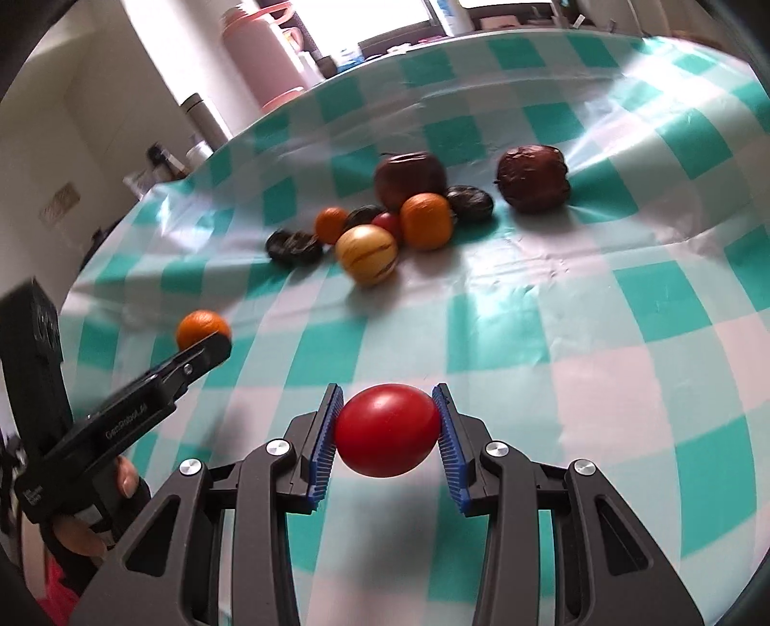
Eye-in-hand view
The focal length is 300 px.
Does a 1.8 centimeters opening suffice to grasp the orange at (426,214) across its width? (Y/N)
N.
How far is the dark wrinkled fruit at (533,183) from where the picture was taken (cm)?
18.9 centimeters.
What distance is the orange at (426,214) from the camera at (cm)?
20.6 centimeters.
